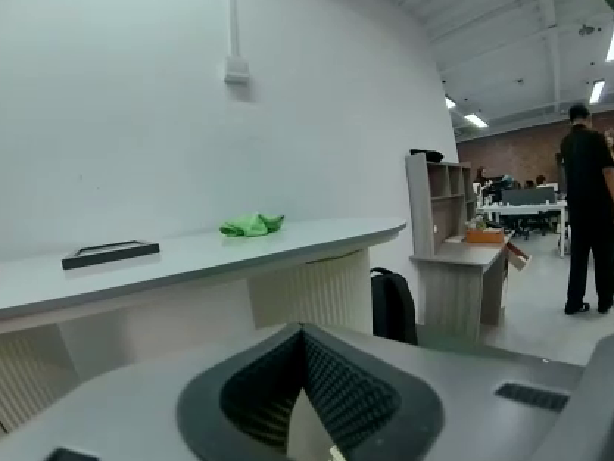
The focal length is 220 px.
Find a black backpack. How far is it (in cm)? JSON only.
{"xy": [392, 302], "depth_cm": 81.2}
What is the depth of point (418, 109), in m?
1.362
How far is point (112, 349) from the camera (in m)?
0.503
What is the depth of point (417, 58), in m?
1.450
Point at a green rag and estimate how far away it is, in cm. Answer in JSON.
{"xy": [248, 226], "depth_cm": 43.4}
